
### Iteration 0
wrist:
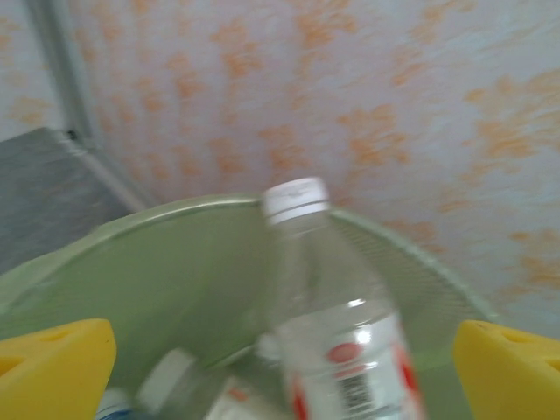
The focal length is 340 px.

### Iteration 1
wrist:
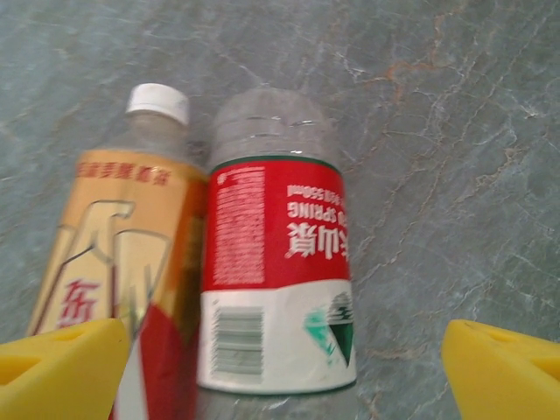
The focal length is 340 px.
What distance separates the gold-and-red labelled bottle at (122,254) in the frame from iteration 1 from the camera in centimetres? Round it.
13 centimeters.

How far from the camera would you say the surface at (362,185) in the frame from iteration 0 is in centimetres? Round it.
28 centimeters.

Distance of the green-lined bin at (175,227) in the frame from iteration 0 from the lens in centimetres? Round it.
19 centimeters.

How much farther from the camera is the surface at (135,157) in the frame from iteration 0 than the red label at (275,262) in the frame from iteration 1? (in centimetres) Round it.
42 centimeters.

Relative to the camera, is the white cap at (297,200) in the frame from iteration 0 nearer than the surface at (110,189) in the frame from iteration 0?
Yes.

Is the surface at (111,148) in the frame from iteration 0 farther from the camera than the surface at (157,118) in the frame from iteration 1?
Yes.

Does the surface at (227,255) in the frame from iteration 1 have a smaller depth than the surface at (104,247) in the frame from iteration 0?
Yes.

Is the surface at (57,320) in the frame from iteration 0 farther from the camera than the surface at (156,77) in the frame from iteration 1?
No.

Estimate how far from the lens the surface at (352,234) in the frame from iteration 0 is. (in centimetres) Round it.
20 centimeters.

